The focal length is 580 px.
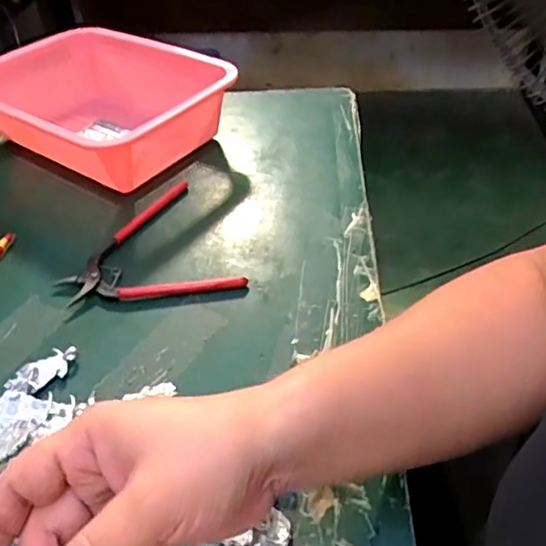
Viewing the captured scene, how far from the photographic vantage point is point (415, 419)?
0.915ft

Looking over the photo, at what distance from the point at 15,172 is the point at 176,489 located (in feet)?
1.58

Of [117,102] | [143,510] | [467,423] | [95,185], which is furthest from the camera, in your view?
[117,102]

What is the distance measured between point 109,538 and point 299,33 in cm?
188.8

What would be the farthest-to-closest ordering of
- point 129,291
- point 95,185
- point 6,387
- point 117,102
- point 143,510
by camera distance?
point 117,102 → point 95,185 → point 129,291 → point 6,387 → point 143,510

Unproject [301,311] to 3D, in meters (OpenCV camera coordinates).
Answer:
(0.021, 0.028, 0.429)

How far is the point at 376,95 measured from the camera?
2323 mm

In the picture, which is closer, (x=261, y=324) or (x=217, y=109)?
(x=261, y=324)

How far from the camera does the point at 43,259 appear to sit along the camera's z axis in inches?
19.31

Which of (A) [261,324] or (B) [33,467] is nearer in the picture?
(B) [33,467]

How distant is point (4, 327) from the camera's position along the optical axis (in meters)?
0.44

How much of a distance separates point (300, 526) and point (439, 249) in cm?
134.2

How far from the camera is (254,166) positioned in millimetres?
589

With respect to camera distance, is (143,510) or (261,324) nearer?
(143,510)

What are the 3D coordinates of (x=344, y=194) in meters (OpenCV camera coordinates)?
(0.067, -0.074, 0.543)

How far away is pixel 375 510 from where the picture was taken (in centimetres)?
32.1

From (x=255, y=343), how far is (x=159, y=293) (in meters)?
0.09

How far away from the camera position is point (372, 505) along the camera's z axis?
1.057ft

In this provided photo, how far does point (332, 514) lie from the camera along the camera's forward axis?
0.32 meters

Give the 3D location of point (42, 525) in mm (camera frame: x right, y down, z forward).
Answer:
(-92, 101, 231)

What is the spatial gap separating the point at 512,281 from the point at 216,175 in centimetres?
33.0

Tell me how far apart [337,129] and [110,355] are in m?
0.36

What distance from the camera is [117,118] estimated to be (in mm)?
692
